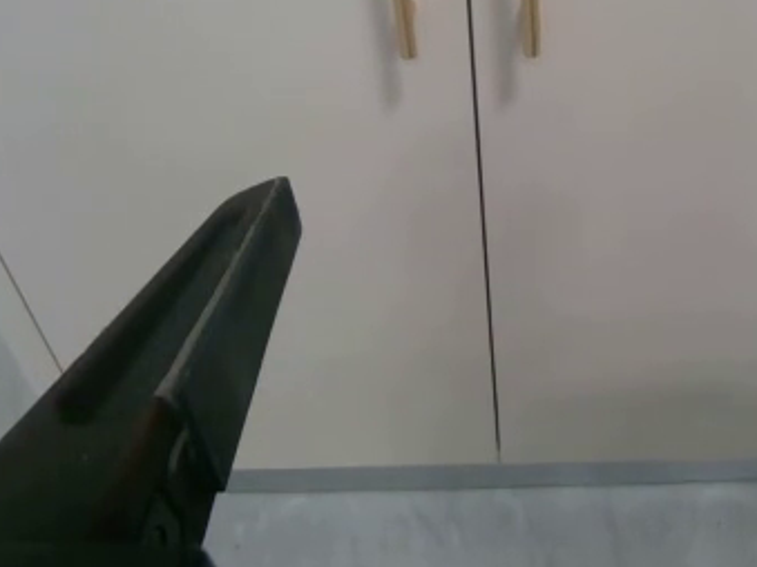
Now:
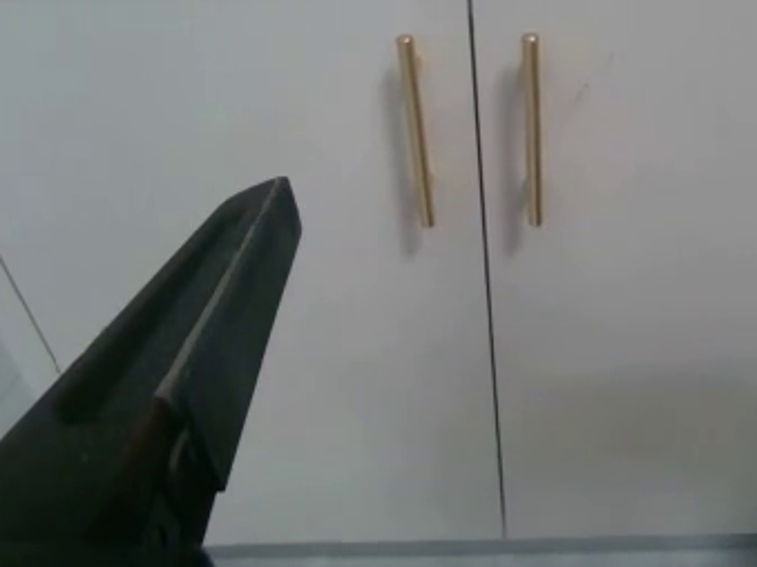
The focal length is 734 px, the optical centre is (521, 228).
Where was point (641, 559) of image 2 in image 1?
[648, 493]
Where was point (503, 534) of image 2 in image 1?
[498, 458]
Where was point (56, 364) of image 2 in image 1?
[0, 246]
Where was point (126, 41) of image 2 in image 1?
out of view
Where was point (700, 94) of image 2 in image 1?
out of view
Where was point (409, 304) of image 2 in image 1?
[391, 169]
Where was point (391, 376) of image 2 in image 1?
[372, 260]
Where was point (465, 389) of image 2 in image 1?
[454, 277]
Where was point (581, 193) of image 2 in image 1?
[583, 26]
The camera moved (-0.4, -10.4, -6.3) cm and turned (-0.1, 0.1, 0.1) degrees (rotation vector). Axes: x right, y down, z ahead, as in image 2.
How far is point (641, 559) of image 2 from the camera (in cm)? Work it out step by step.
Same point in image 1: (648, 493)
Lens distortion: small
Without the rotation = (648, 493) rotated by (0.1, -0.1, -0.1) degrees = (647, 491)
Disparity in y = 491 − 559 = -68 px
Pixels from centre = 491 − 228 = 263 px
Depth = (focal length × move down − pixels from centre × move ahead) ÷ disparity = (734 × (-10.4) − 263 × (-6.3)) ÷ (-68) = (-7633.6 − (-1656.9)) ÷ (-68) = -5976.7 ÷ (-68) = 87.9 cm
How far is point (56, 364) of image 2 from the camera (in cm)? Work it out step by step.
Same point in image 1: (0, 246)
Lens distortion: too large to triangulate
Depth ≈ 62.3 cm
